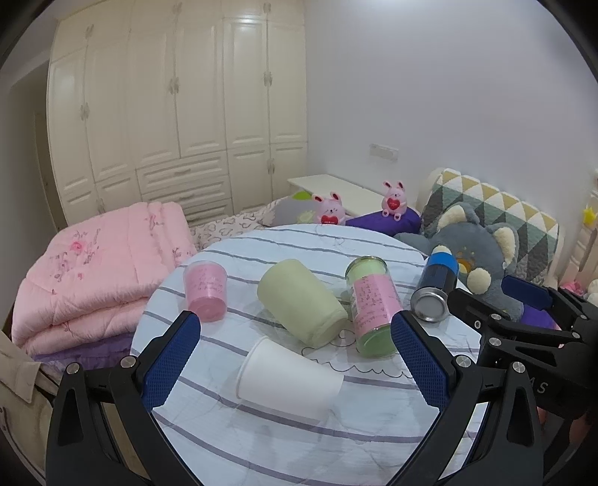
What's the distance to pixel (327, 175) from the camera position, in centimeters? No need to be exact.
193 cm.
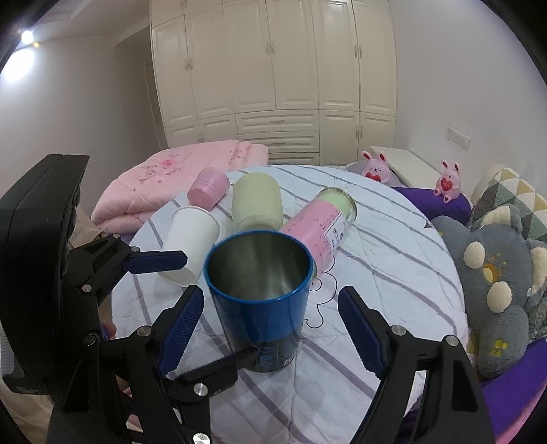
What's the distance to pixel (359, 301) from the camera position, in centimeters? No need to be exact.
10 cm.
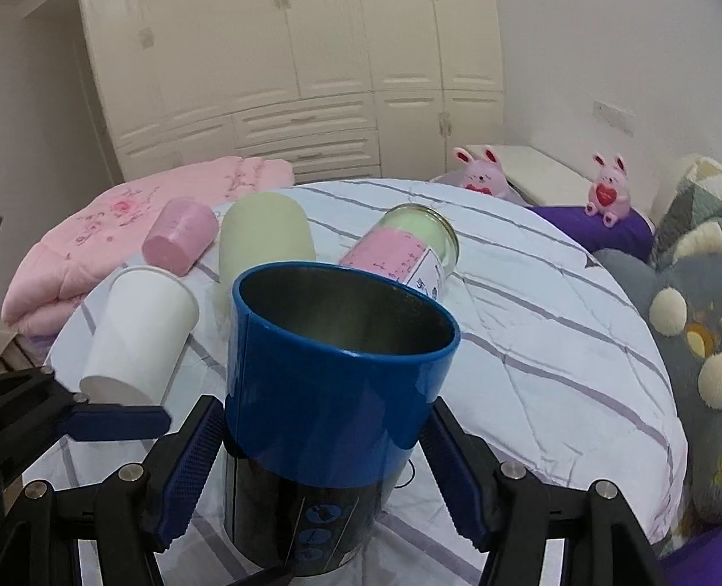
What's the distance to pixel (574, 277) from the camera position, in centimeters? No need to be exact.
27 cm.
